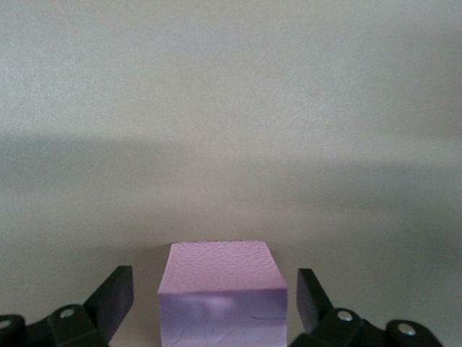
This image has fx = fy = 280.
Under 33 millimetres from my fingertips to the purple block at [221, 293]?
No.
